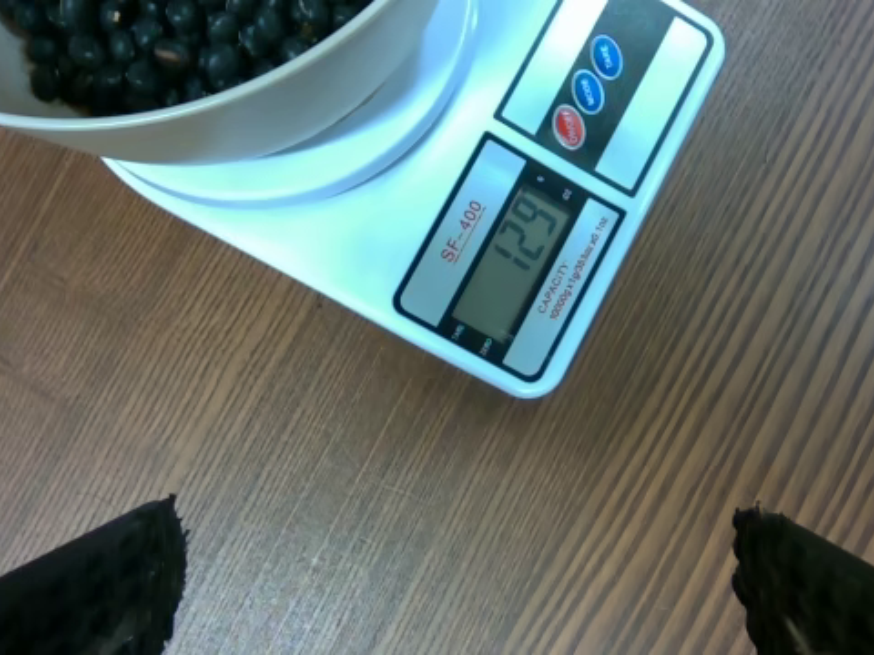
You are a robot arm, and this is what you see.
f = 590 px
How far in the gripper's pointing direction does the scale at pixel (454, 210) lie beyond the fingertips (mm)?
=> Close to 125 mm.
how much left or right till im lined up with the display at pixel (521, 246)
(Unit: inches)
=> About 0.7 in to the right, I think.
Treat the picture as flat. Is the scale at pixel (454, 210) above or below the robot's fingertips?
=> In the picture, the scale at pixel (454, 210) is above the robot's fingertips.
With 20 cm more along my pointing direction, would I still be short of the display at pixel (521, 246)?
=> no
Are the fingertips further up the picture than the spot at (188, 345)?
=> No.
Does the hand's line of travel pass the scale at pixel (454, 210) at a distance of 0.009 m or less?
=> no
